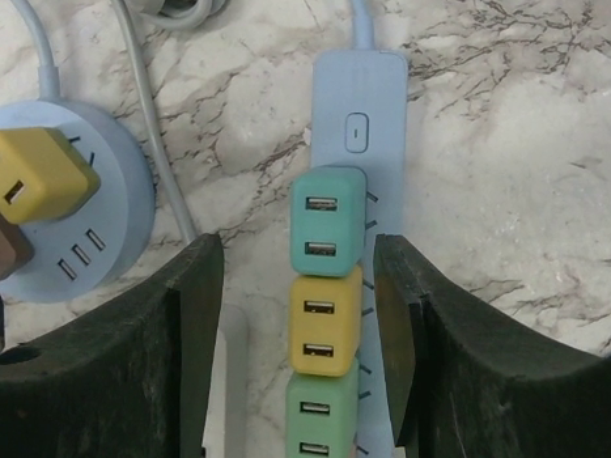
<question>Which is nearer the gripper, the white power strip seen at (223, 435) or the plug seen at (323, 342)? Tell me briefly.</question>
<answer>My pick is the plug.</answer>
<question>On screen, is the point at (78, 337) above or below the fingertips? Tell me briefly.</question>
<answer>The point at (78, 337) appears below the fingertips in the photo.</answer>
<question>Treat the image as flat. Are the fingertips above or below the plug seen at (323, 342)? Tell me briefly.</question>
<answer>In the image, the fingertips are above the plug seen at (323, 342).</answer>
